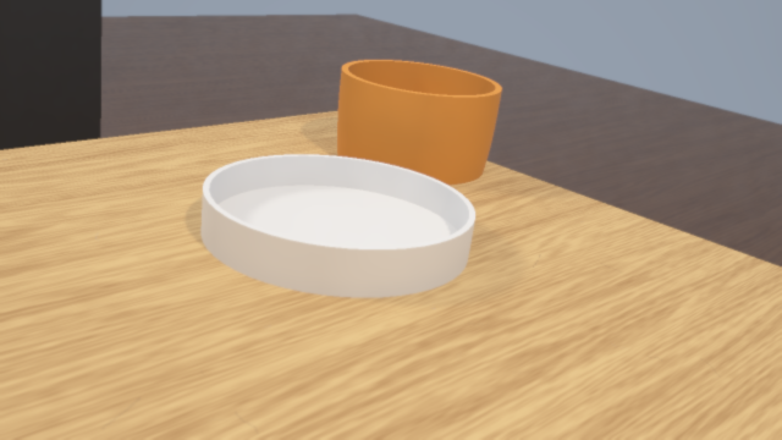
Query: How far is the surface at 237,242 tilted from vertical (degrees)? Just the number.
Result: 1
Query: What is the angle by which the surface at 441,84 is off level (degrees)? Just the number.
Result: 89
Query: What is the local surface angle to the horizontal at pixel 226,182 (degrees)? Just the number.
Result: 89
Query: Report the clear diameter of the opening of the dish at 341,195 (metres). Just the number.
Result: 0.11
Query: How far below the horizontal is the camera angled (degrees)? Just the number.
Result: 20
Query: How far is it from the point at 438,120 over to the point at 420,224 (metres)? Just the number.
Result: 0.08
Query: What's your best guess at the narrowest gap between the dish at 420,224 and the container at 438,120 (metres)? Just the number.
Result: 0.03
